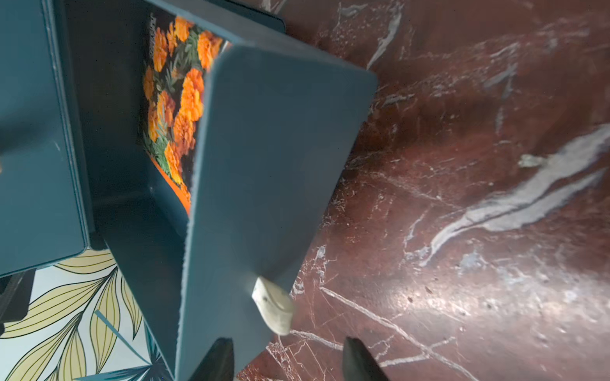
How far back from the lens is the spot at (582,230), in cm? About 12.3 cm
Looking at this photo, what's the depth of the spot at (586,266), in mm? About 123 mm
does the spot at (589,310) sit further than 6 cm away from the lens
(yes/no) Yes
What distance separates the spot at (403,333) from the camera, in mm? About 188 mm
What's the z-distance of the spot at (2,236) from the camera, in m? About 0.156 m
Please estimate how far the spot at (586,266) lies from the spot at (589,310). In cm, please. About 1.9 cm
